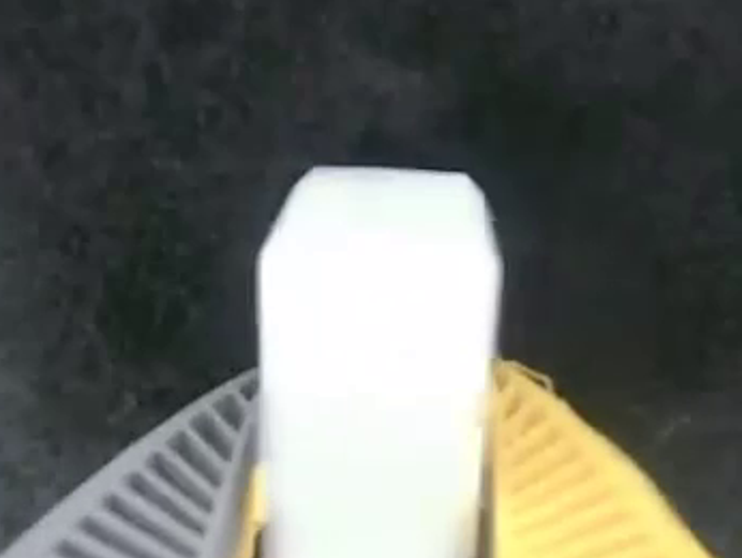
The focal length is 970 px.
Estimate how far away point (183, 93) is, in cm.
10.8
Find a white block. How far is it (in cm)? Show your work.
Position in the image: (378, 451)
Edge pixels: (258, 430), (483, 430)
Apparent size = 483 − 258 = 225 px
Physical size ≈ 2.4 cm
Distance from the camera = focal length × physical size / apparent size = 970 × 2.4 / 225 = 10.3 cm
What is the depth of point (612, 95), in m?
0.11
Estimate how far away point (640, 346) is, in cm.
11.6
